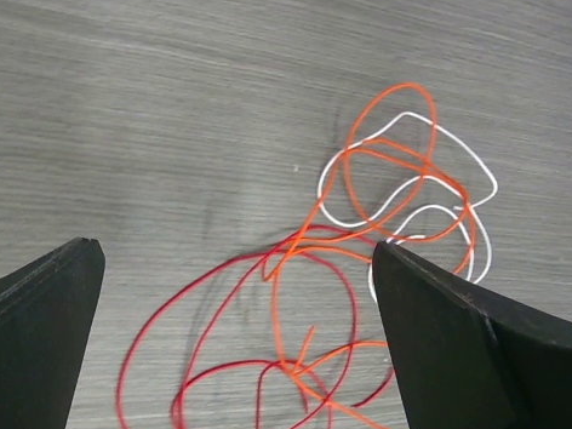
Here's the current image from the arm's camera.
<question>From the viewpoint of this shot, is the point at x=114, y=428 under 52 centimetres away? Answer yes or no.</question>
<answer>Yes.</answer>
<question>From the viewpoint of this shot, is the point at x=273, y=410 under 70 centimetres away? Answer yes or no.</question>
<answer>Yes.</answer>
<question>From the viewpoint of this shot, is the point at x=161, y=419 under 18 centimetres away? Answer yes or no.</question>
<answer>No.</answer>
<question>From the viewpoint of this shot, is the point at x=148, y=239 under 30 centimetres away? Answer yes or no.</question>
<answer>Yes.</answer>
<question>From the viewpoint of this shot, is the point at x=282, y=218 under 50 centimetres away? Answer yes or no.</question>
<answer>Yes.</answer>
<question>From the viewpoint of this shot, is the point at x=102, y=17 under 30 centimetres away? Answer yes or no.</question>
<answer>Yes.</answer>
